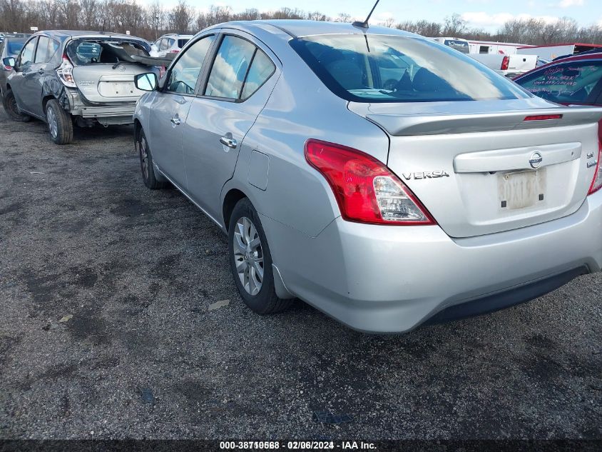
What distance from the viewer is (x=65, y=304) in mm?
3073

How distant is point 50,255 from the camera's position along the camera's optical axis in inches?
149

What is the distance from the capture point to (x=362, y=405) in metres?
2.25

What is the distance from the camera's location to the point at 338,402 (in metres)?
2.27

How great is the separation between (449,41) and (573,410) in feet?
82.9

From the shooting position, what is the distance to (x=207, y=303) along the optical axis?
314cm

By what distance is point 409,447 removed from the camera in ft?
6.62

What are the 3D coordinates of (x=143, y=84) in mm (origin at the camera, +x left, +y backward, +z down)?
(1460, -4485, -1305)

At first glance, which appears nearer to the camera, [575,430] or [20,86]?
[575,430]

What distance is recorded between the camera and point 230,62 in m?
3.29

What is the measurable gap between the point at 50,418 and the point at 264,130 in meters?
1.68

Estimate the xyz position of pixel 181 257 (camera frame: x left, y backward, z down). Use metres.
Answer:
(0.94, -3.80, 0.25)

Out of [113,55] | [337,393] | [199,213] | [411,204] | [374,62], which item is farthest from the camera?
[113,55]

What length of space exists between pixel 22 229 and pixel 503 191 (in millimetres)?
3991

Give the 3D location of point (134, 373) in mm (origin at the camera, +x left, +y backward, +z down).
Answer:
(833, -2426, 738)

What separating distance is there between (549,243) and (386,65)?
1308 mm

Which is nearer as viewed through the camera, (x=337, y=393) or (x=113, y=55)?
(x=337, y=393)

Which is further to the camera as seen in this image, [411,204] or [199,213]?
[199,213]

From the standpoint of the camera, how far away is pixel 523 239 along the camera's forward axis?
2.16 meters

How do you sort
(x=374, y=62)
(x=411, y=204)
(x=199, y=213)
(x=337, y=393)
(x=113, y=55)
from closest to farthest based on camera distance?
(x=411, y=204) → (x=337, y=393) → (x=374, y=62) → (x=199, y=213) → (x=113, y=55)

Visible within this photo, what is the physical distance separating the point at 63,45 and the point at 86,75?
2.09 ft

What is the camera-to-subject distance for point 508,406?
225cm

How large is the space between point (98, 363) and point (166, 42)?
18.6 metres
